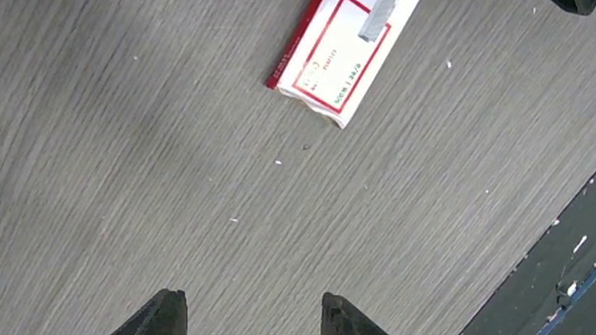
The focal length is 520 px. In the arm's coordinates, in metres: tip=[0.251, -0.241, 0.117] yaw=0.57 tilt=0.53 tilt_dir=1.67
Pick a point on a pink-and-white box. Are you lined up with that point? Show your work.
Pink-and-white box: pixel (363, 3)
Going straight down, the gripper lands at: (194, 191)
Gap right in the image ≈ 0.071 m
Gap up in the image ≈ 0.079 m
Image right, in the arm's axes = (cos(yaw), sin(yaw)) = (cos(0.57), sin(0.57)) = (0.842, 0.540)
Image up, in the arm's axes = (-sin(yaw), cos(yaw)) = (-0.540, 0.842)
Move = gap right * image right + gap up * image up = 0.071 * (0.842, 0.540) + 0.079 * (-0.540, 0.842) = (0.017, 0.105) m
Target = tip + move = (0.251, -0.241) + (0.017, 0.105) = (0.268, -0.136) m
Distance to move = sqrt(0.017^2 + 0.105^2) = 0.106 m
Lined up (within 0.02 m)? 0.106 >= 0.02, so no
